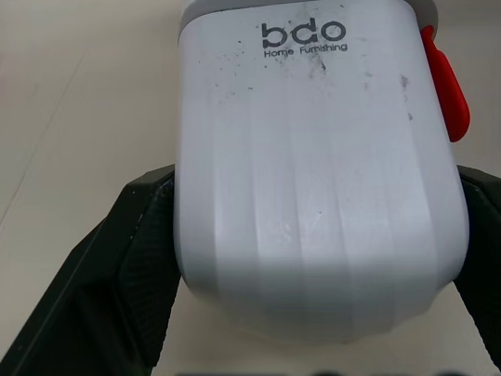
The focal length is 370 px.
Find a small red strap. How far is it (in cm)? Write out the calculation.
Position in the image: (454, 105)
Endpoints: (431, 27), (463, 136)
Apparent size = sqrt((463 - 431)^2 + (136 - 27)^2) = 114 px
True size: about 3.1 cm
Depth = focal length * true size / apparent size = 370 * 3.1 / 114 = 10.1 cm
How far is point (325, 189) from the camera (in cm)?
6.8
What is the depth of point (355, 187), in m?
0.068
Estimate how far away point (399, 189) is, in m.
0.068
